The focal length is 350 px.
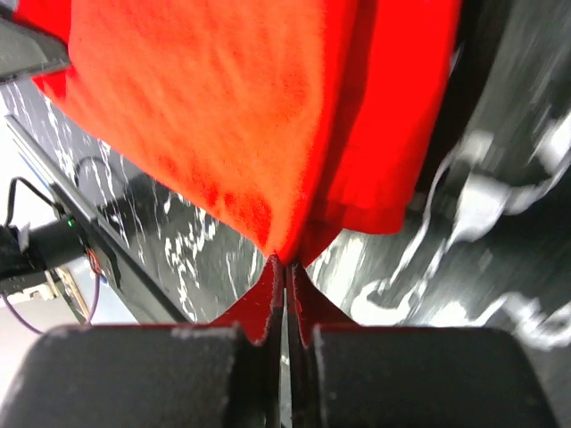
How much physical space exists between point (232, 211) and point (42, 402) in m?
0.144

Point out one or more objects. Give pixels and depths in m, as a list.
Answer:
- cloth [232,116]: 0.152 m

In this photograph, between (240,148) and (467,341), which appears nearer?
(467,341)

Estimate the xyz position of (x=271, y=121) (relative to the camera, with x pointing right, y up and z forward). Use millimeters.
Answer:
(-7, 38, 137)

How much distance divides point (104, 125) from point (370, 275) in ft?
0.615

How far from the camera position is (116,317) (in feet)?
2.032

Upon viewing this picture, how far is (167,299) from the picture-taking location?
0.380 m

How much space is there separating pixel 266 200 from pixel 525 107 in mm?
96

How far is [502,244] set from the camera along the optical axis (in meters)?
0.110

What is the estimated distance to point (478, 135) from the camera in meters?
0.102

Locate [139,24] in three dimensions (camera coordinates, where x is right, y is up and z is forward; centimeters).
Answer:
(-7.2, 9.3, 16.6)

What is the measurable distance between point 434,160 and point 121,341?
108 mm

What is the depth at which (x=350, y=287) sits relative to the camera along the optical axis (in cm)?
16.7

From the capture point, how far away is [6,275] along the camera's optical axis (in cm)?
42.2

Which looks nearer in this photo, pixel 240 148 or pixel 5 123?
pixel 240 148

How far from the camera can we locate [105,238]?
459 millimetres

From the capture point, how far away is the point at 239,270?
9.34 inches

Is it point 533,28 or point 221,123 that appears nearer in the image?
point 533,28
